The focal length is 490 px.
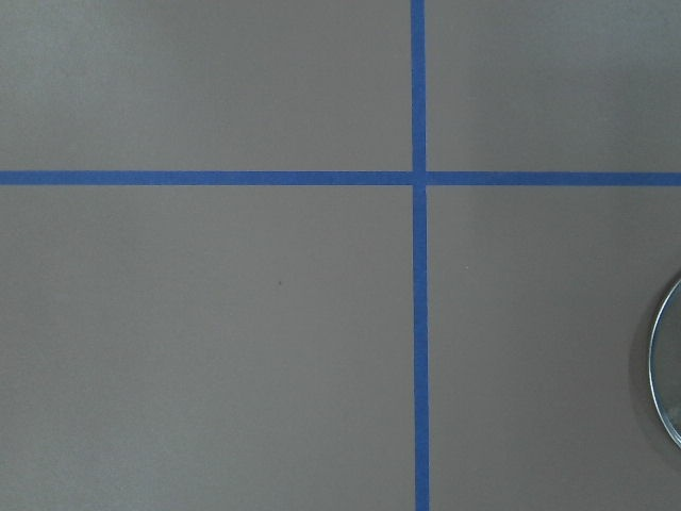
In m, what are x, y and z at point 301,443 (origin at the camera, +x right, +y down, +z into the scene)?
(-0.028, 0.133, 0.355)

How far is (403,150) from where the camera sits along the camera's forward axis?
359 mm

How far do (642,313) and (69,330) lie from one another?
1.361 feet

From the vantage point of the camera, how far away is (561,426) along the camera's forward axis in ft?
1.177

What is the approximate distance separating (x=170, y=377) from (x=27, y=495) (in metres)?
0.132

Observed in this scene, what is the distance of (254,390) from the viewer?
0.354 meters

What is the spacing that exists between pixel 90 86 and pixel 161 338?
0.616ft

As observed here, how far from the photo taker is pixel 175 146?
1.167 ft

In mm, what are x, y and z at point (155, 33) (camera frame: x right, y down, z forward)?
(-134, -162, 357)

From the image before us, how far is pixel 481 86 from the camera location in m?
0.361

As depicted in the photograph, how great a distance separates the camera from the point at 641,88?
14.31 inches

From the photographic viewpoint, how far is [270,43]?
14.10 inches

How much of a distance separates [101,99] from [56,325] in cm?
16.5

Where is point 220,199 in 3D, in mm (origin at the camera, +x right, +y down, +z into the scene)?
(-86, -42, 356)

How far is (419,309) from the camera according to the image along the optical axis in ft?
1.174

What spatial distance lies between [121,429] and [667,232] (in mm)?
421

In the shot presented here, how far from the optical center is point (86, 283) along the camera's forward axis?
13.89 inches

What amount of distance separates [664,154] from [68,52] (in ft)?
1.448
